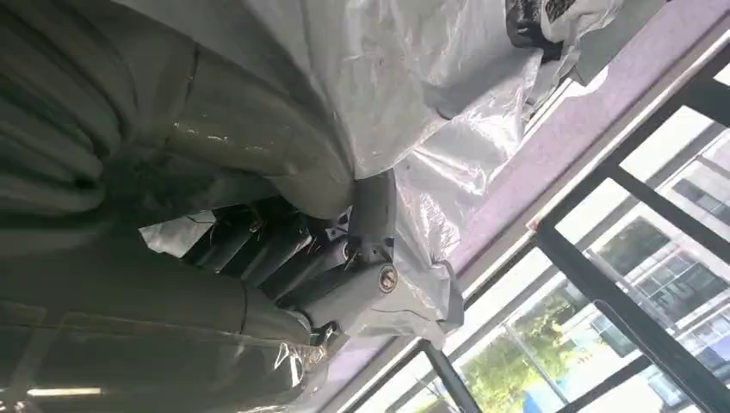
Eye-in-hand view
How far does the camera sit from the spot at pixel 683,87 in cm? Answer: 205
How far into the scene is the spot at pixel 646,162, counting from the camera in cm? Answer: 223
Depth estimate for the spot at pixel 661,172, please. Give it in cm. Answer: 223
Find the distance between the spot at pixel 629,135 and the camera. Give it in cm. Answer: 223
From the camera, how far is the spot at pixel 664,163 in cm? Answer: 220
